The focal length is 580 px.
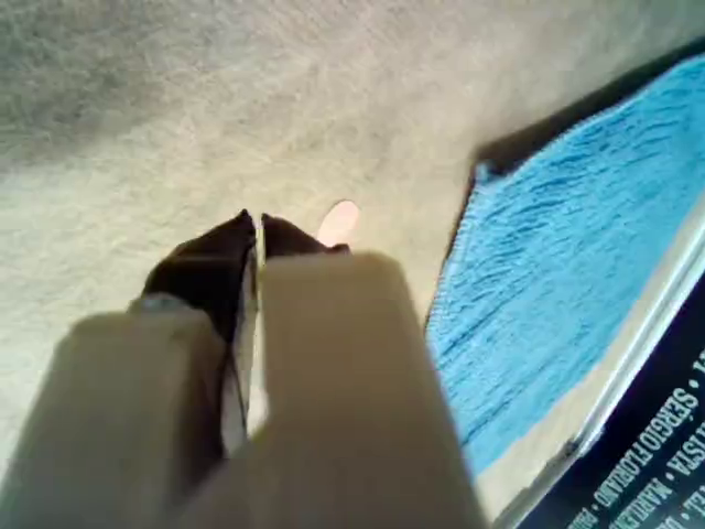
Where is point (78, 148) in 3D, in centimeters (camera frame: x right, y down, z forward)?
(-3.4, -1.7, 7.8)

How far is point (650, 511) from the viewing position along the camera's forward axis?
33.12 inches

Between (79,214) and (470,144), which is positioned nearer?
(79,214)

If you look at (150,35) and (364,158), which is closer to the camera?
(150,35)

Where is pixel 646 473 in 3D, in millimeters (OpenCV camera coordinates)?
(444, 281, 806)

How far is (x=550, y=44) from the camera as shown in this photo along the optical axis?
0.144m

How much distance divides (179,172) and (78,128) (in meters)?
0.018

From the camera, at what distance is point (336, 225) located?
12.7 centimetres

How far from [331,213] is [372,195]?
1.3 centimetres

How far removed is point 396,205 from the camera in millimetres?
139

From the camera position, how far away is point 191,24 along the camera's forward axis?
0.079m

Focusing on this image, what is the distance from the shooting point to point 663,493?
2.626 ft

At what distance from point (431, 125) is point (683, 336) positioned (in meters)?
0.650

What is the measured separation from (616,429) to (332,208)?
0.827 m

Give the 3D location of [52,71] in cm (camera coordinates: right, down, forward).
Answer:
(-3.4, -2.5, 7.0)

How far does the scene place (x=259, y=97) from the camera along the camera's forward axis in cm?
9.3

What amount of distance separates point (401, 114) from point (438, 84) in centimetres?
1.1

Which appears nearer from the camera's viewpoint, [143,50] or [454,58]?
[143,50]

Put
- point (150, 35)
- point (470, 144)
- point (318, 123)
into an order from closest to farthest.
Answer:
point (150, 35), point (318, 123), point (470, 144)

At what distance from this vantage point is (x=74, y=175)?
0.080 metres

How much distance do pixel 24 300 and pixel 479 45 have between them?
102mm

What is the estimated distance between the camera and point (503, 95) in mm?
143

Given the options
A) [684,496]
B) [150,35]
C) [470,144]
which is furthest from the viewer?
[684,496]
